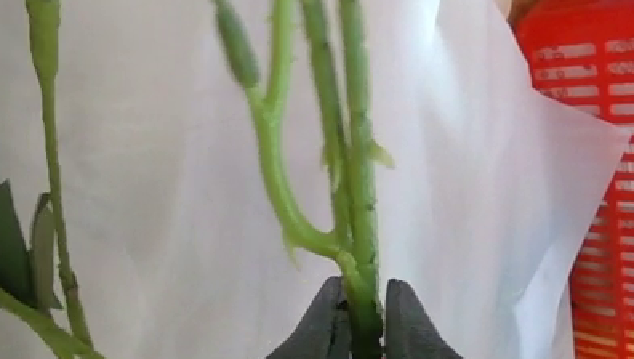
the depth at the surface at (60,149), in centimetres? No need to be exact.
~19 centimetres
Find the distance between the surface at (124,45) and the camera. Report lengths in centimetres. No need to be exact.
~21 centimetres
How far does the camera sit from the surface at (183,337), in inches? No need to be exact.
~9 inches
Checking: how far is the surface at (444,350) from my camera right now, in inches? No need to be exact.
~4 inches
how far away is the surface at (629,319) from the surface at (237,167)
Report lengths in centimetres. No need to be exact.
~40 centimetres
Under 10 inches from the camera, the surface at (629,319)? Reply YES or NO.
NO
